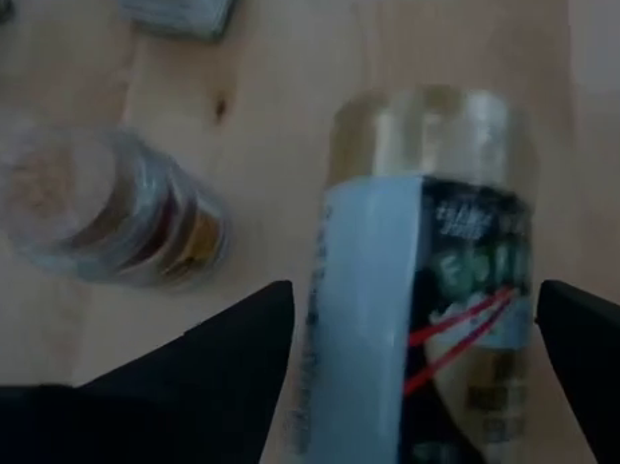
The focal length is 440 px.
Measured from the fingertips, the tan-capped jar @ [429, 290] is 2.1 centimeters away.
